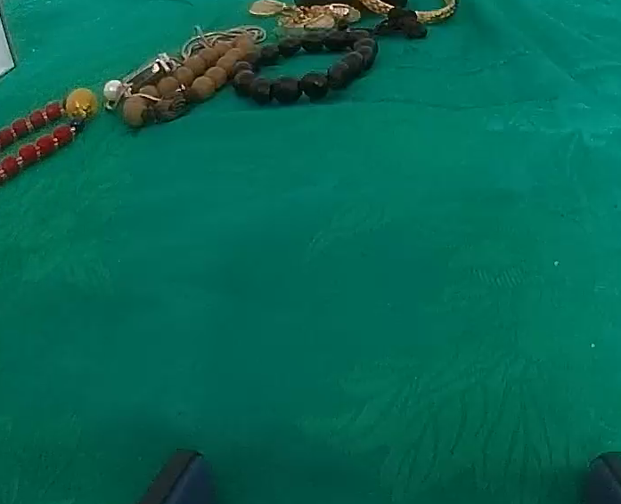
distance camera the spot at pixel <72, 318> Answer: The depth is 6.0 in.
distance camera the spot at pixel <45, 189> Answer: The depth is 8.2 in.
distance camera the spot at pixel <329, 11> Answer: The depth is 11.9 in.
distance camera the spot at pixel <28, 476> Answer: The depth is 4.5 in.
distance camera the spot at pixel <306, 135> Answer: The depth is 8.3 in.
